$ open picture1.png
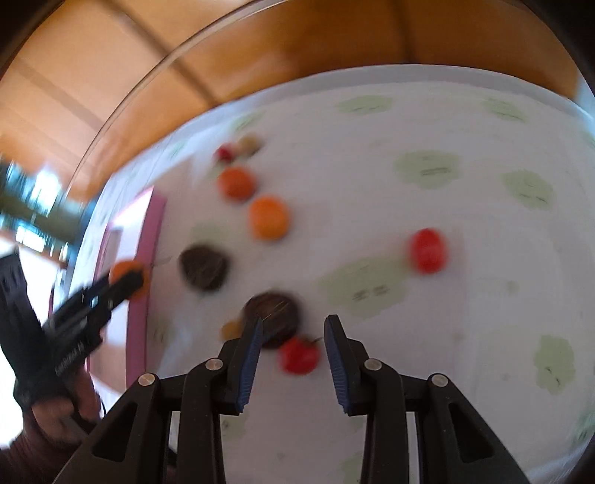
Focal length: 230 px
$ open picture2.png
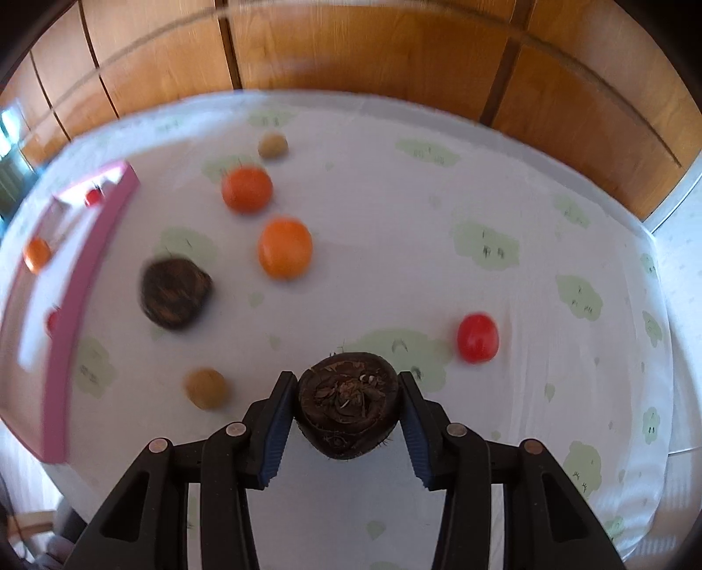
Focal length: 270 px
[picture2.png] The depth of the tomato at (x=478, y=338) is fourteen centimetres.
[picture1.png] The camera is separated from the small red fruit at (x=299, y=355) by fifteen centimetres.
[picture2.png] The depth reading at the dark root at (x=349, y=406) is ten centimetres.
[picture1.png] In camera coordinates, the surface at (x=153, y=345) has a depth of twenty-four centimetres.
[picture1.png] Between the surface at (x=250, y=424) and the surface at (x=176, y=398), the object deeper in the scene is the surface at (x=250, y=424).
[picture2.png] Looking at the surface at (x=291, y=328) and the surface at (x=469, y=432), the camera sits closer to the surface at (x=469, y=432).
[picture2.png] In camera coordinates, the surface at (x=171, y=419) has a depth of thirteen centimetres.
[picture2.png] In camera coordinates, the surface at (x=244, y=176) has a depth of seventeen centimetres.
